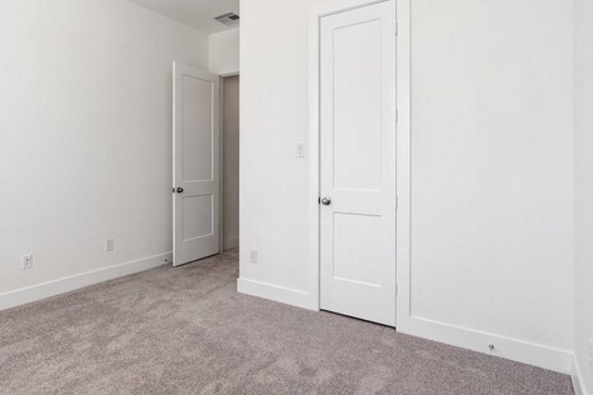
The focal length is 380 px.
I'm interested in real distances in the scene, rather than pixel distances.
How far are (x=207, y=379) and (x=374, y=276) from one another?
4.40 feet

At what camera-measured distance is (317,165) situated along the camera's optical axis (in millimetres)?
2938

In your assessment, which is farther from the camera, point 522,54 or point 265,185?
point 265,185

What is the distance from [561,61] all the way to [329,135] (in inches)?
55.1

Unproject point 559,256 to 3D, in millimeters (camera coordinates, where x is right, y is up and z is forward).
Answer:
(1411, -313, 2248)

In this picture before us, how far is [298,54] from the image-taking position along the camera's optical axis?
9.80 ft

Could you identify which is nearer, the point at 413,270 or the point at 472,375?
the point at 472,375

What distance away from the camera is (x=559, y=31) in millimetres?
2165

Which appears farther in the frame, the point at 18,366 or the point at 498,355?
the point at 498,355

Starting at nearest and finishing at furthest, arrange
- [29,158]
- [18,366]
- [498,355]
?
[18,366] < [498,355] < [29,158]

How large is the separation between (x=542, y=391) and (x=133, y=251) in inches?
136

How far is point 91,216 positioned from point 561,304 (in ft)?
11.8

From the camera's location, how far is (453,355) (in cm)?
238

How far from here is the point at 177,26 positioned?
4.23 m

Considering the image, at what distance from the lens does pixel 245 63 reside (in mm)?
3250

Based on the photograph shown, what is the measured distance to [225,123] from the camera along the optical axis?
16.9ft

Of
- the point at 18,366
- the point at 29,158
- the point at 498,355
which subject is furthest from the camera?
the point at 29,158

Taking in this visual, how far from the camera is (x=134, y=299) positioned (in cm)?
312

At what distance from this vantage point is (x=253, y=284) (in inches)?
131

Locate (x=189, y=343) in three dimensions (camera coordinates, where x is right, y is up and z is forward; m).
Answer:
(-0.68, -0.91, 2.38)

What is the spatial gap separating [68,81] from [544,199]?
3680mm

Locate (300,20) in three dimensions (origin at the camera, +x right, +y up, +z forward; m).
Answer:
(0.03, 1.41, 2.97)

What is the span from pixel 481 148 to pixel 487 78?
0.41 m
